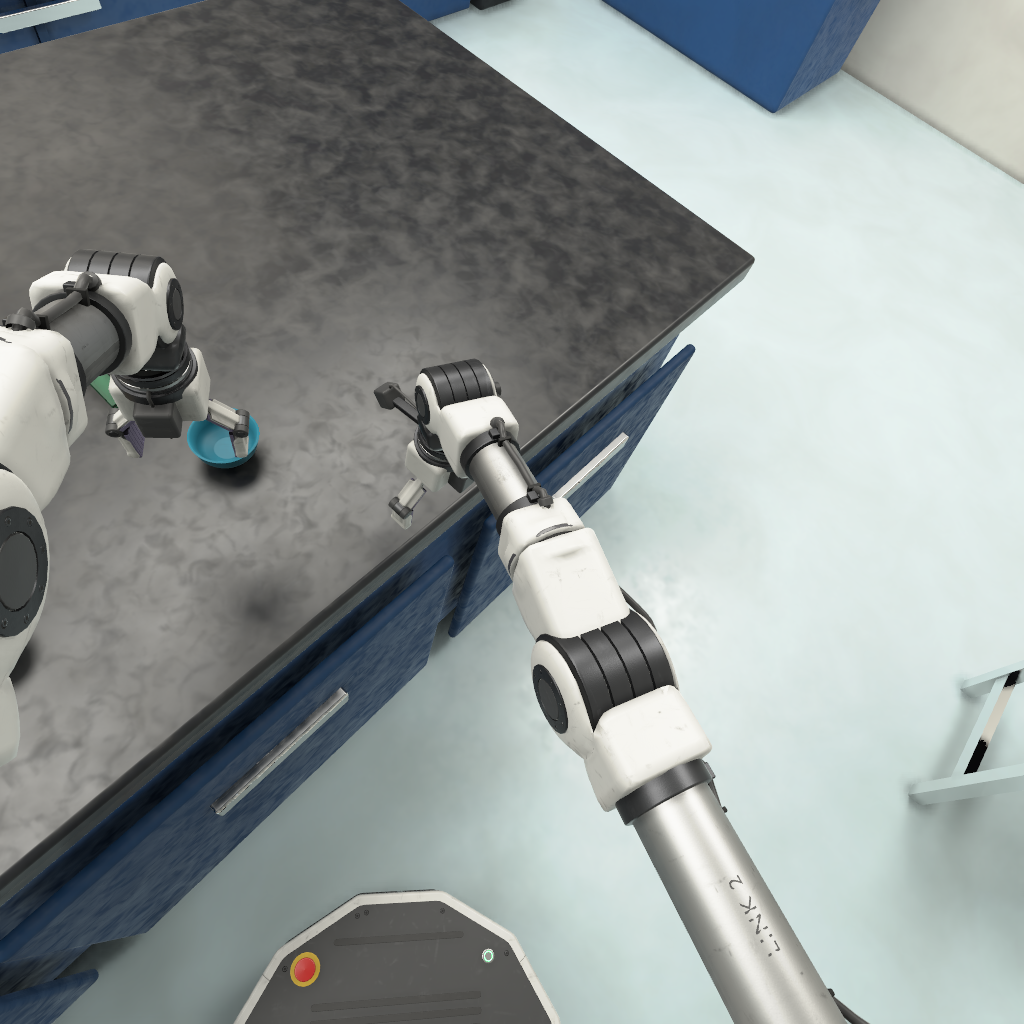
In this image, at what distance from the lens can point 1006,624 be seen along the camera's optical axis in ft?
6.685

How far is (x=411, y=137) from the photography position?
1307mm

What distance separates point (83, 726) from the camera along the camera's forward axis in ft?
2.362

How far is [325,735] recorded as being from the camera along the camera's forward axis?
1.231 m

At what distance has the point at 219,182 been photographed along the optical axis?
115.0 cm

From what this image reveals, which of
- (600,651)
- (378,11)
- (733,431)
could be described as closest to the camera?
(600,651)

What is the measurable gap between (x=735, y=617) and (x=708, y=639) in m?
0.114

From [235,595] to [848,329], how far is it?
8.230 feet

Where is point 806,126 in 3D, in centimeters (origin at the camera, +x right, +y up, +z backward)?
(141.2, 184.9, -323.5)

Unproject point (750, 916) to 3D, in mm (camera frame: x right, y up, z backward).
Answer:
(149, -253, -422)

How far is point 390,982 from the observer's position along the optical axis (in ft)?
3.693

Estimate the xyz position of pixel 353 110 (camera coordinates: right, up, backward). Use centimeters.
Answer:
(-30.9, 78.2, -131.3)

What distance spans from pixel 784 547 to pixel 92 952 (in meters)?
1.914

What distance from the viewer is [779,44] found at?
302.7cm

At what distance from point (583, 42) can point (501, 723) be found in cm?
320.3

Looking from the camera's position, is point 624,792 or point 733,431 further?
point 733,431

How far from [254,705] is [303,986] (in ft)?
1.607

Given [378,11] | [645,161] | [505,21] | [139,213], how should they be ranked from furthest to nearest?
[505,21]
[645,161]
[378,11]
[139,213]

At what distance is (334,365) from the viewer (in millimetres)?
1010

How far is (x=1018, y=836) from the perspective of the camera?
5.651 feet

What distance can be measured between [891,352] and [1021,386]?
54.3cm

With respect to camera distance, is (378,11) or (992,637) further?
(992,637)

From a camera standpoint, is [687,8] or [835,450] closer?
[835,450]
